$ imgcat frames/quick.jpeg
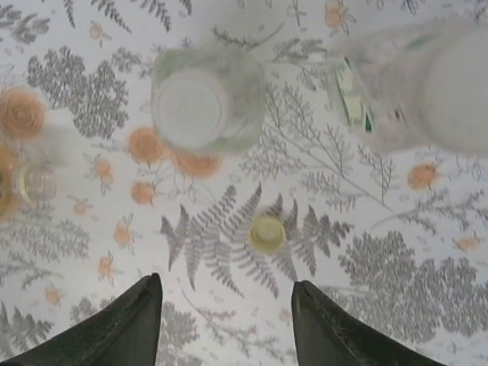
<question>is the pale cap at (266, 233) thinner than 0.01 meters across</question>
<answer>No</answer>
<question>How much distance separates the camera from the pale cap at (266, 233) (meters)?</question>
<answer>0.37 meters</answer>
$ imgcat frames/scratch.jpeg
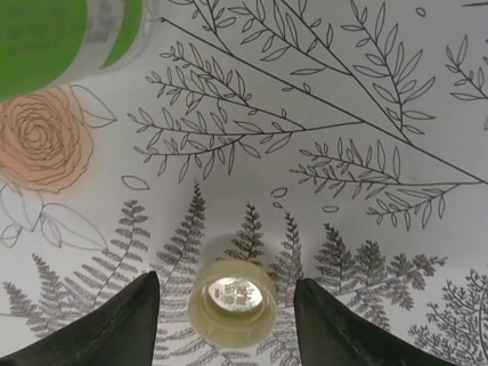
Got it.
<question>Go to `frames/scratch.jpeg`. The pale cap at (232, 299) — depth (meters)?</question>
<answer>0.16 meters</answer>
